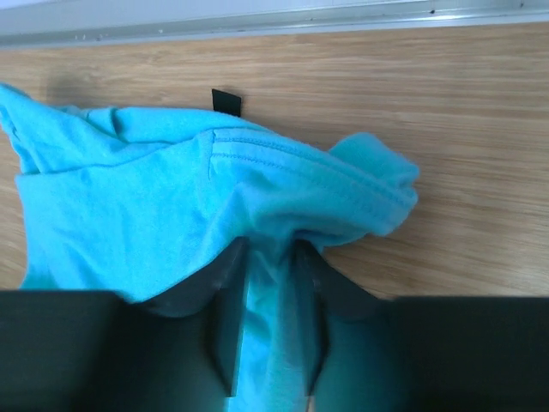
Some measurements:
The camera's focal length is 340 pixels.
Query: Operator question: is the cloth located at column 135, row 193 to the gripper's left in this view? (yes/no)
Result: Yes.
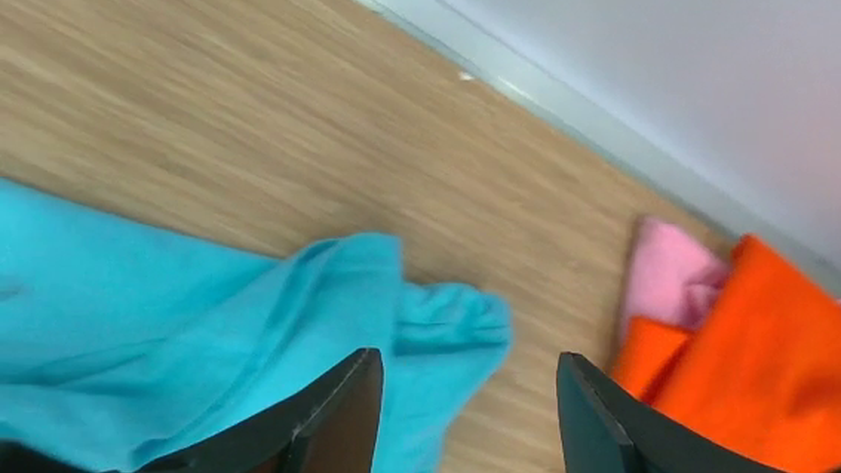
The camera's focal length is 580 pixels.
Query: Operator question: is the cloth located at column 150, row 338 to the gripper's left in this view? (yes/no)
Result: Yes.
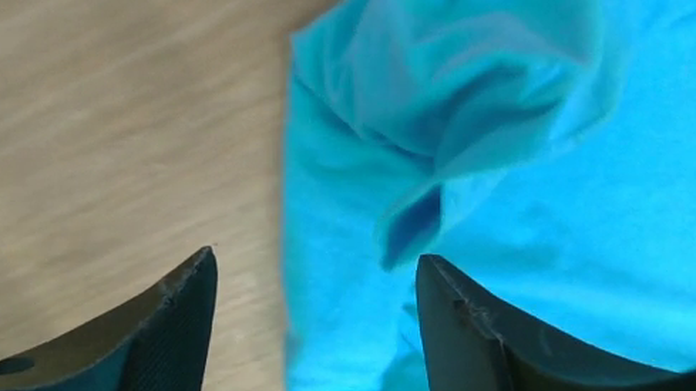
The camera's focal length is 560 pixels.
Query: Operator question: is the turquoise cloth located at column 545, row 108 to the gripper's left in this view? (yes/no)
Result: No.
